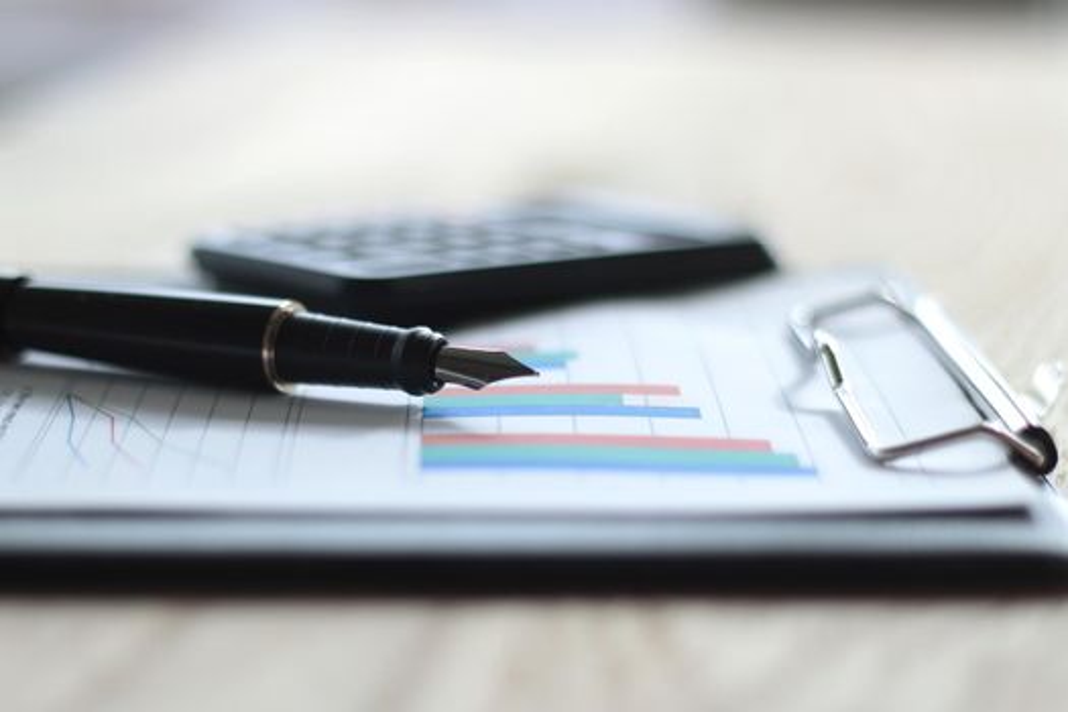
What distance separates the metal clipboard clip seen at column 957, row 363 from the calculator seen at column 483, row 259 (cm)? 10.0 centimetres
